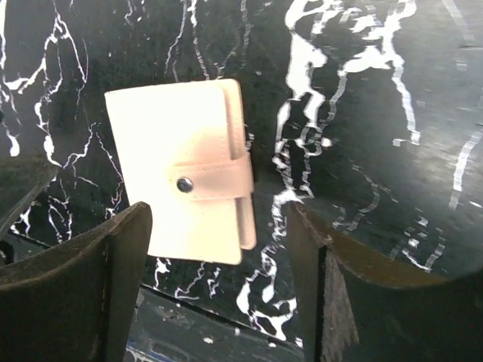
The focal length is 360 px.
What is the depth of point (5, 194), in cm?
14.9
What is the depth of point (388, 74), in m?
0.17
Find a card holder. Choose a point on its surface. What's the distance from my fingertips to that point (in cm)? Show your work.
Where the fingertips would meet: at (216, 210), depth ≈ 14.9 cm
Card holder: at (177, 121), depth ≈ 19.4 cm
Ahead = object depth - fingertip depth = 19.4 - 14.9 = 4.5 cm
Right of the fingertips ≈ -2.4 cm
Down from the fingertips ≈ -4.3 cm
Total distance = sqrt(ahead^2 + right^2 + down^2) = sqrt(4.5^2 + (-2.4)^2 + (-4.3)^2) = 6.7 cm
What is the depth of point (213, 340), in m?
0.27
